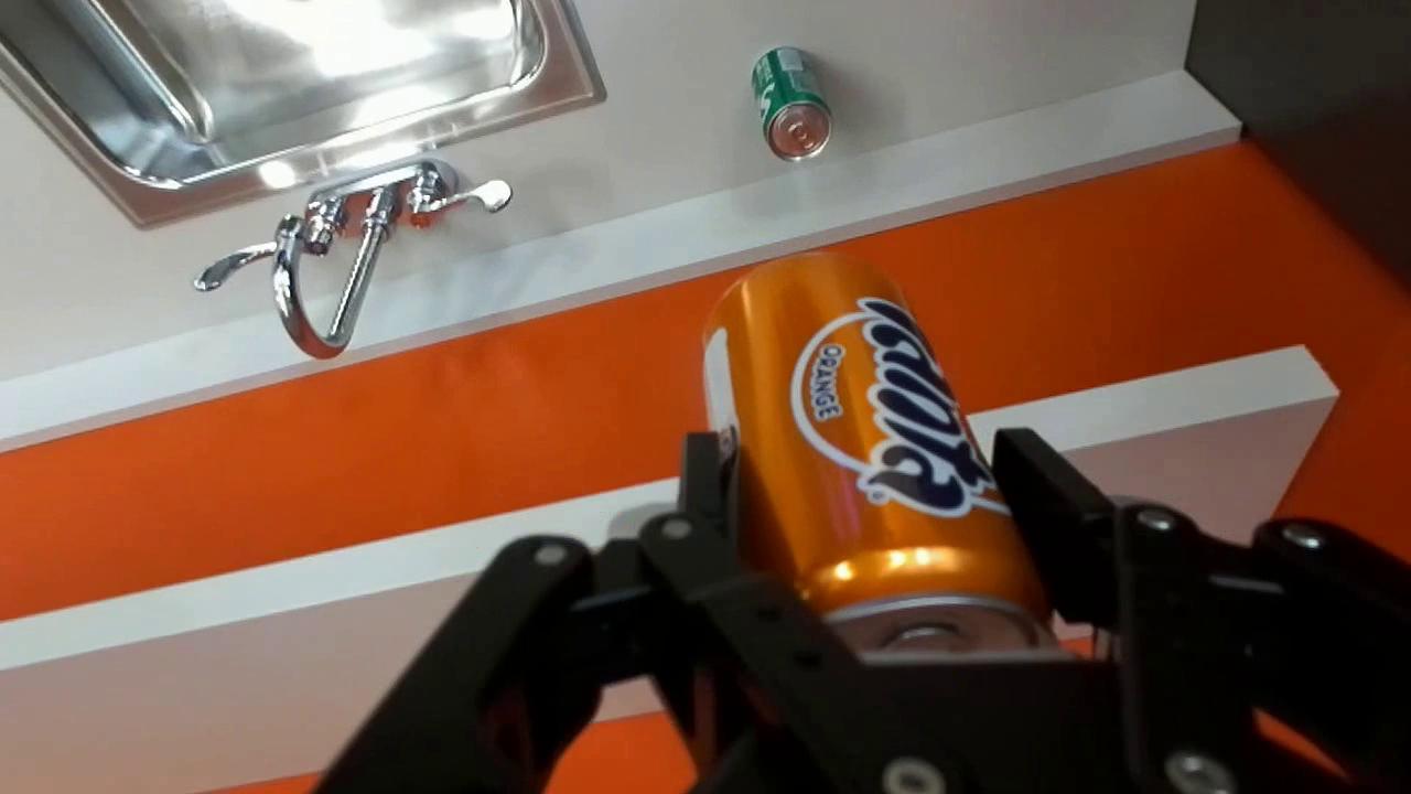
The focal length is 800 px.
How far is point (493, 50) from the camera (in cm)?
74.4
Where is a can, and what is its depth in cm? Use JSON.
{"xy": [879, 527], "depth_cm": 13.2}
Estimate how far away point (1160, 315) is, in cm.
59.9
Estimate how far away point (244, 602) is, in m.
0.356
